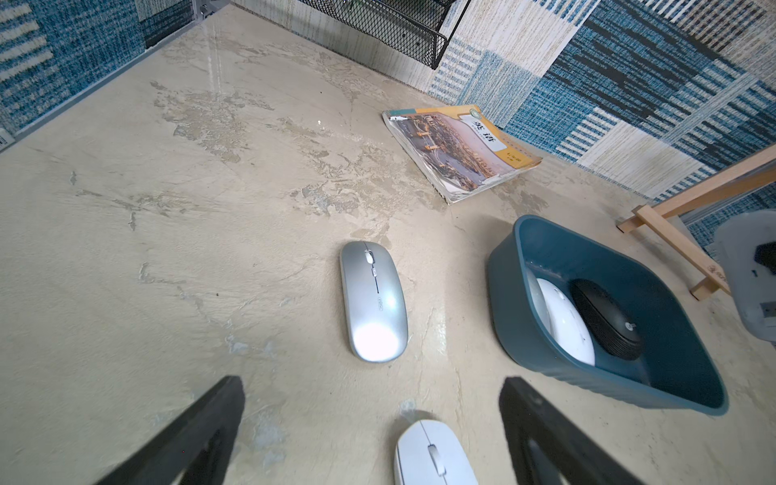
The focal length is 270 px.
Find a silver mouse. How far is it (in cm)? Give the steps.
Location: (376, 310)
Opposite edges: (367, 242), (381, 362)
Size in pixels = sqrt((381 - 367)^2 + (362 - 242)^2) = 121 px
Real size ≈ 10.3 cm
Depth = focal length * real size / size in pixels = 270 * 10.3 / 121 = 23.0 cm
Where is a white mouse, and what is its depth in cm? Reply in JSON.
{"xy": [429, 458], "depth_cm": 18.7}
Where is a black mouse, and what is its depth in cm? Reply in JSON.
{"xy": [612, 329], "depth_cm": 31.8}
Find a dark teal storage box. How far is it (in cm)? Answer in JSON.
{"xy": [672, 378], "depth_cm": 31.6}
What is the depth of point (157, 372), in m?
0.180
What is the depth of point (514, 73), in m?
0.535
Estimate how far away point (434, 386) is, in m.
0.238
